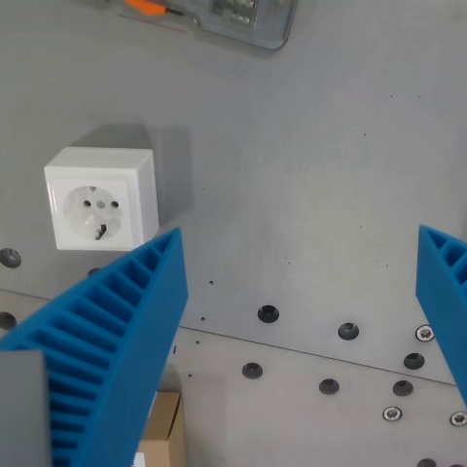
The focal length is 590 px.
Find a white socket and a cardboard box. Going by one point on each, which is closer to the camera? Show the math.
White socket: at (99, 187), depth ≈ 39.6 cm
Cardboard box: at (162, 445), depth ≈ 47.4 cm
Comparison: 39.6 < 47.4
Closer to the camera: white socket
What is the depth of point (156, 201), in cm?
44.6
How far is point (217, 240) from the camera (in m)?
0.465
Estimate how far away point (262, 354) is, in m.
0.512
